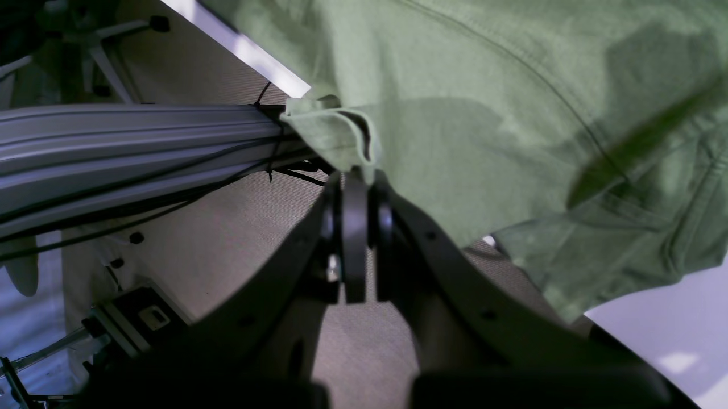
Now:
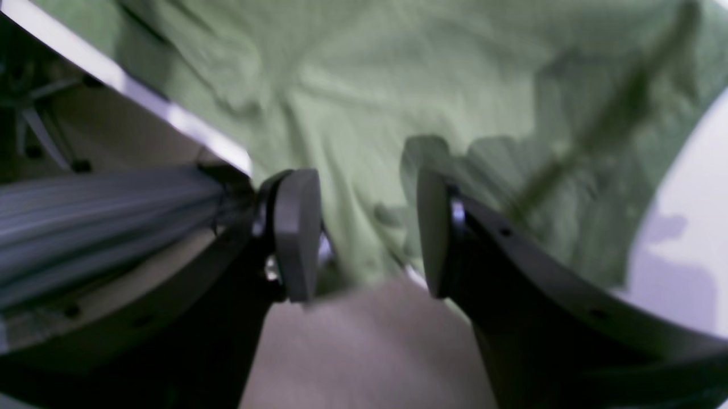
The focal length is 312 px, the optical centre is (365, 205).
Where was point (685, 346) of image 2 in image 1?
on the gripper
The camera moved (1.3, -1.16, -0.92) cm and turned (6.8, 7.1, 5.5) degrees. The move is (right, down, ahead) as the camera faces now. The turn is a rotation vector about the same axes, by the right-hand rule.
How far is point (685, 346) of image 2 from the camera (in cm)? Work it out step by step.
Same point in image 1: it moves with the camera, so can't triangulate
Depth by eye: about 4.7 cm
